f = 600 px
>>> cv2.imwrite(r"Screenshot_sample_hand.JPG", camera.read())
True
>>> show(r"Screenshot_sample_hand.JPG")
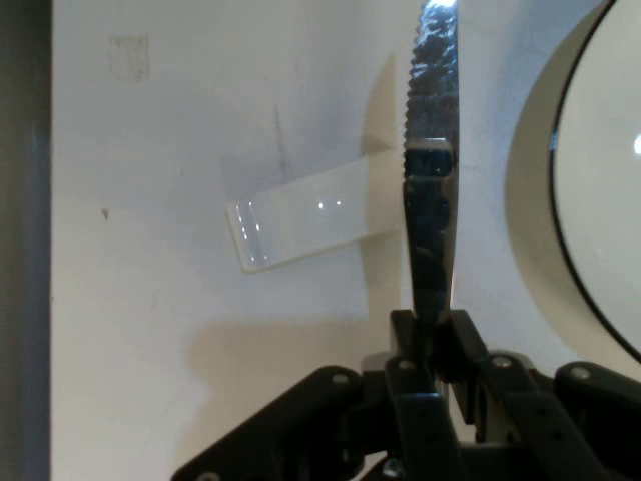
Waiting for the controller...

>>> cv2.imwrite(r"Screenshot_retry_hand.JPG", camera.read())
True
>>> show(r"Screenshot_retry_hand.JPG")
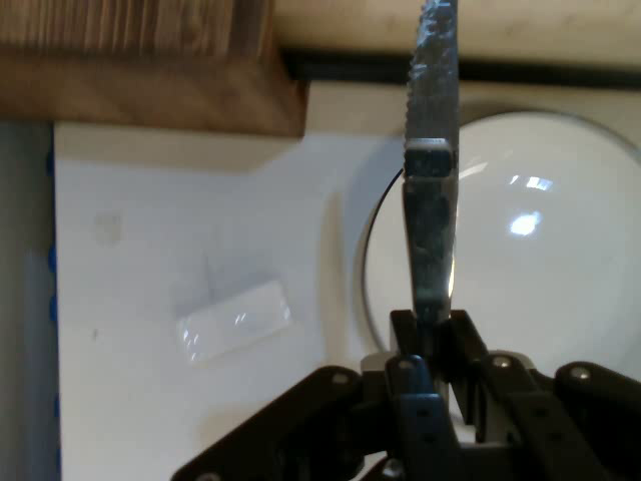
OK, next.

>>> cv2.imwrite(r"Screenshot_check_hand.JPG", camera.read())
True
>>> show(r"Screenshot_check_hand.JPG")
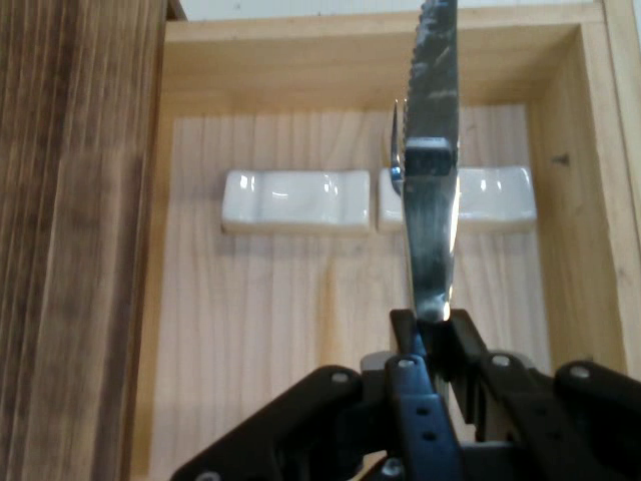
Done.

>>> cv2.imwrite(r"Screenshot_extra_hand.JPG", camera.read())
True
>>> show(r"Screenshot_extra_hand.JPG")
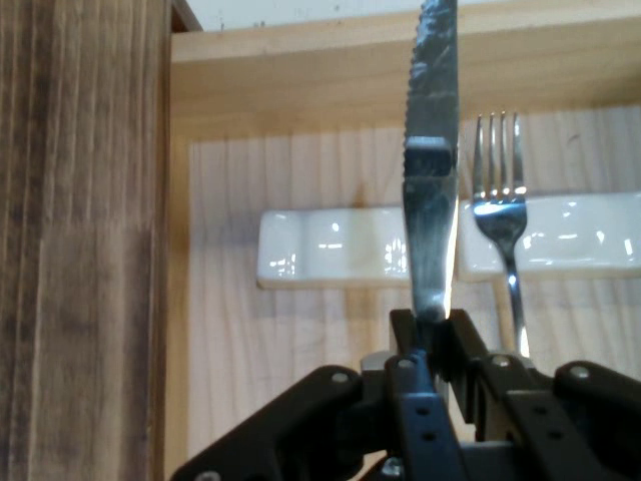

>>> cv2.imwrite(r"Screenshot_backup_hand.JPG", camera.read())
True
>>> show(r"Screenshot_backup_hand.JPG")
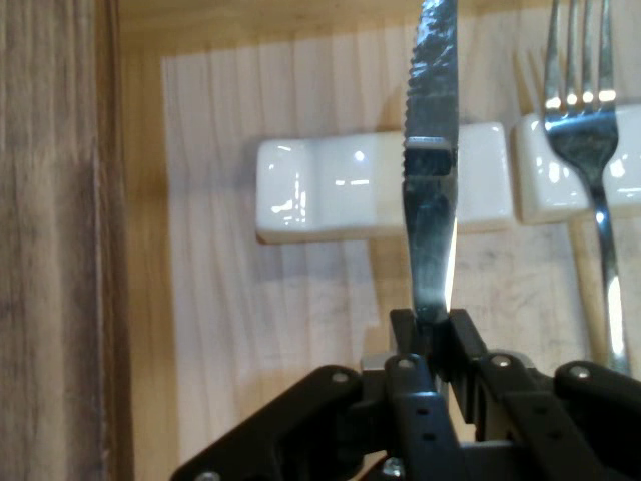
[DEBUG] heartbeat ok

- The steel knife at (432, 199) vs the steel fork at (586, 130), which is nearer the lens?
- Between the steel knife at (432, 199) and the steel fork at (586, 130), the one closer to the camera is the steel knife.
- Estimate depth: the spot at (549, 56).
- Seen from the camera, the spot at (549, 56) lies at a depth of 9.6 inches.
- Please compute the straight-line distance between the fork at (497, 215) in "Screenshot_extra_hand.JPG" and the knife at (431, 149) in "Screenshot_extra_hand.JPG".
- The estimated distance from the knife at (431, 149) in "Screenshot_extra_hand.JPG" to the fork at (497, 215) in "Screenshot_extra_hand.JPG" is 6.7 inches.
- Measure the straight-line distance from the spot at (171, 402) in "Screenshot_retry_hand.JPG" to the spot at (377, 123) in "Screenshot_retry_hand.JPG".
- The spot at (171, 402) in "Screenshot_retry_hand.JPG" and the spot at (377, 123) in "Screenshot_retry_hand.JPG" sit about 8.8 inches from each other.
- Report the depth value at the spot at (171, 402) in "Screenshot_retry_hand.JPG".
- From where the picture was taken, the spot at (171, 402) in "Screenshot_retry_hand.JPG" is about 15.5 inches away.
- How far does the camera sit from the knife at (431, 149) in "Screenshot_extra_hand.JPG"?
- From the look of it, the knife at (431, 149) in "Screenshot_extra_hand.JPG" is 6.3 inches from the camera.
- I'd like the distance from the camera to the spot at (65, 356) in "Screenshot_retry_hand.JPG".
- The camera depth at the spot at (65, 356) in "Screenshot_retry_hand.JPG" is 16.0 inches.
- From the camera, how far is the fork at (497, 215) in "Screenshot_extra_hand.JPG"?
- The depth of the fork at (497, 215) in "Screenshot_extra_hand.JPG" is 12.5 inches.
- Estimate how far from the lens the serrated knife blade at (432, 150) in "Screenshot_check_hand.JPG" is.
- The serrated knife blade at (432, 150) in "Screenshot_check_hand.JPG" is at a depth of 6.2 inches.
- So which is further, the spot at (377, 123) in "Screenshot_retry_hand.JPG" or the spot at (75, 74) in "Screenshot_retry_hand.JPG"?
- Given the spot at (377, 123) in "Screenshot_retry_hand.JPG" and the spot at (75, 74) in "Screenshot_retry_hand.JPG", the farther one from the lens is the spot at (377, 123) in "Screenshot_retry_hand.JPG".
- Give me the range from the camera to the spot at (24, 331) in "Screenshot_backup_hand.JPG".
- The camera is separated from the spot at (24, 331) in "Screenshot_backup_hand.JPG" by 6.5 inches.
